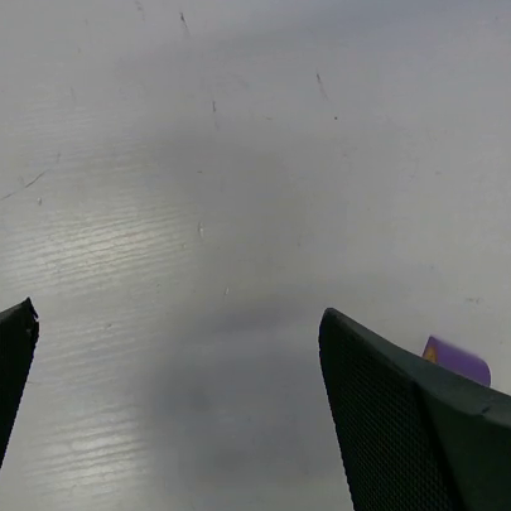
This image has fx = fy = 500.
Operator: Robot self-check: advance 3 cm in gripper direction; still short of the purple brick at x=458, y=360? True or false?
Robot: true
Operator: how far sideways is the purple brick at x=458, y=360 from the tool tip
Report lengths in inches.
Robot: It comes to 6.2 in to the right.
